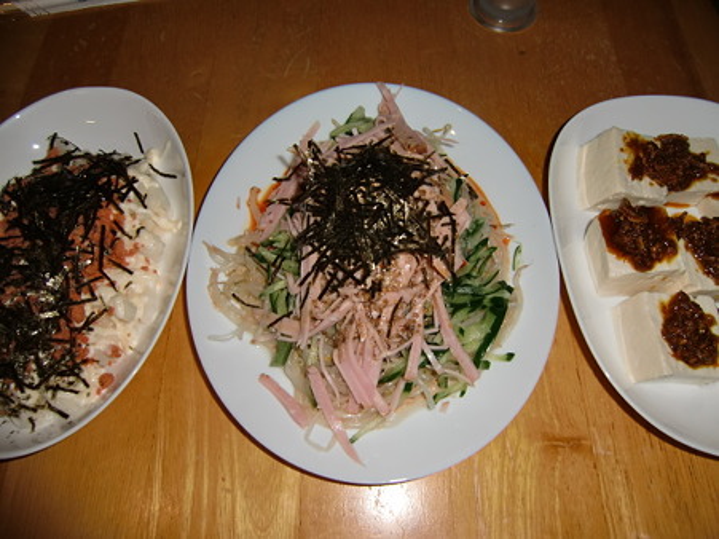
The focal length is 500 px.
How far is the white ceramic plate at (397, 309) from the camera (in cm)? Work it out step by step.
Edge pixels: (368, 82), (368, 484)
Actual size: about 26.9 cm
Size in the image = 484 - 82 = 402 px
Distance from the camera = focal length * actual size / size in the image = 500 * 26.9 / 402 = 33.5 cm
